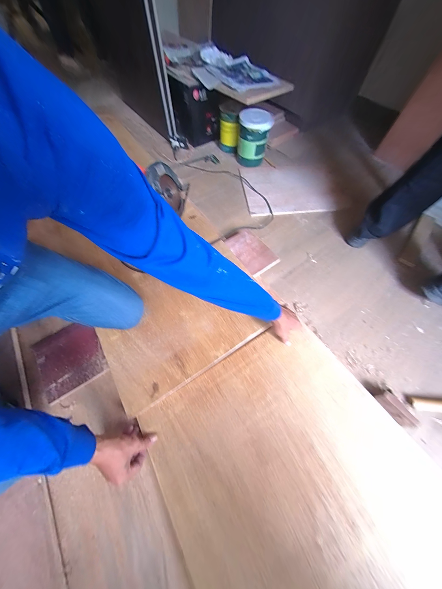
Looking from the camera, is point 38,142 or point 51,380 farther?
point 51,380

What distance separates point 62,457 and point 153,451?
8.30 inches

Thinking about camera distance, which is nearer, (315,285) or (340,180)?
(315,285)

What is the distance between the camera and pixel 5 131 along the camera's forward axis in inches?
4.92

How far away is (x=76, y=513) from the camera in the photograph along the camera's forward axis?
1.445 feet

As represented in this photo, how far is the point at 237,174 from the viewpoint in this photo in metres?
1.08

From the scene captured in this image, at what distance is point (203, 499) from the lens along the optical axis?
0.44 meters

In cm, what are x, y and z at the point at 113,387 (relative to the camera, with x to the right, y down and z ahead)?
(-31.5, 27.3, 55.8)

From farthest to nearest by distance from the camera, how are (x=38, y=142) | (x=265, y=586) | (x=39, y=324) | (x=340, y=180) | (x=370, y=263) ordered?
(x=340, y=180), (x=370, y=263), (x=39, y=324), (x=265, y=586), (x=38, y=142)

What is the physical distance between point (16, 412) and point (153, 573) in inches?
17.45

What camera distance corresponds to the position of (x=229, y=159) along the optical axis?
44.88 inches

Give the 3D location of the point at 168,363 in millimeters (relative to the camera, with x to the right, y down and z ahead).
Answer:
(-153, 201, 559)

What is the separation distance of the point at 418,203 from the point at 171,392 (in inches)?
40.09

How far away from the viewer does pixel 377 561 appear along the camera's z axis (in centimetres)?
39.3

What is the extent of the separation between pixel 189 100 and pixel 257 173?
52.6 centimetres

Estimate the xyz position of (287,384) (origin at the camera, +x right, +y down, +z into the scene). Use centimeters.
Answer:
(19.2, 25.9, 54.8)

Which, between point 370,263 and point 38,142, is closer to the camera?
point 38,142

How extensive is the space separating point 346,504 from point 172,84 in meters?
1.75

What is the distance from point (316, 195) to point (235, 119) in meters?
0.57

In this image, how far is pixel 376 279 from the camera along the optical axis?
2.562 feet

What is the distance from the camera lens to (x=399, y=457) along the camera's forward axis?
487mm

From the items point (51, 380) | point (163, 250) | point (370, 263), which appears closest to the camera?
point (163, 250)

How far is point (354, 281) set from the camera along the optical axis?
784mm
